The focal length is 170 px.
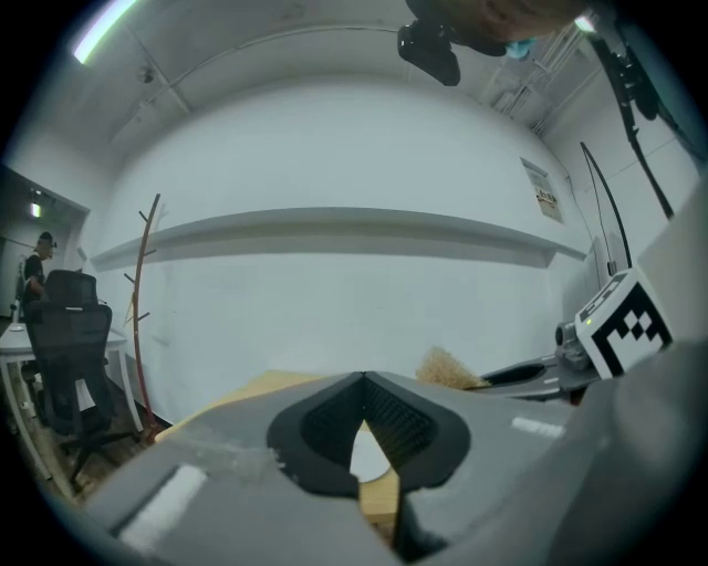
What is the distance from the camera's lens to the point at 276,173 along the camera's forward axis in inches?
25.49

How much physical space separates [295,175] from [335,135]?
29.9 centimetres

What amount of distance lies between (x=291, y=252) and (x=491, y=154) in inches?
48.90

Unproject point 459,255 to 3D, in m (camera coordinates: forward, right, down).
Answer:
(0.755, 0.517, -0.146)

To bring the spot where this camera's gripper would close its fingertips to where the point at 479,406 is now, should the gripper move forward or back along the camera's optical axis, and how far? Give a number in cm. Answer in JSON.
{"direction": "back", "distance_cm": 6.2}

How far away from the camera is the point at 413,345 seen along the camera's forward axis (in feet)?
2.343

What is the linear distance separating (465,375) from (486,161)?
1.083 m

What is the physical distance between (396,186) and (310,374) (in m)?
0.887

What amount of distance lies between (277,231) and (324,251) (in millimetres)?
274

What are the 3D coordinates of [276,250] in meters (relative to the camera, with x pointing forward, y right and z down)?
(0.766, -0.395, -0.170)

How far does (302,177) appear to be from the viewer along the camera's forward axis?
64.3 centimetres

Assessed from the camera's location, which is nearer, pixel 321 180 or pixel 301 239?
pixel 321 180

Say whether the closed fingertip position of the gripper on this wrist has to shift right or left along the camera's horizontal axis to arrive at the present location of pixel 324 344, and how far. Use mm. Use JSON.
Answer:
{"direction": "left", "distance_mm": 152}

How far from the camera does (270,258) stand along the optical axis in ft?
2.504

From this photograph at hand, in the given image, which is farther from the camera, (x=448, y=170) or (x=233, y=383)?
(x=233, y=383)

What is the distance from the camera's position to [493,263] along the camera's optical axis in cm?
74.9

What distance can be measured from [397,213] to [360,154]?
33.6 centimetres

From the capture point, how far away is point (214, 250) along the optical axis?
0.768 metres

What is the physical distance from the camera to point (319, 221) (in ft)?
2.502

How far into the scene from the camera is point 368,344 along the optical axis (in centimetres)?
72.3

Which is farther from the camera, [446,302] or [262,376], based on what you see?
[446,302]

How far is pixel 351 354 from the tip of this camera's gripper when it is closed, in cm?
66.1

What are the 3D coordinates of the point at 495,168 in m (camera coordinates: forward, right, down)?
(0.641, 0.753, -0.634)

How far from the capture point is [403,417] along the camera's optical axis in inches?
2.57

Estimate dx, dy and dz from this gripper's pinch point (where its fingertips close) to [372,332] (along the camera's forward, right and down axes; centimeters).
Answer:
(62.0, 6.3, 15.9)
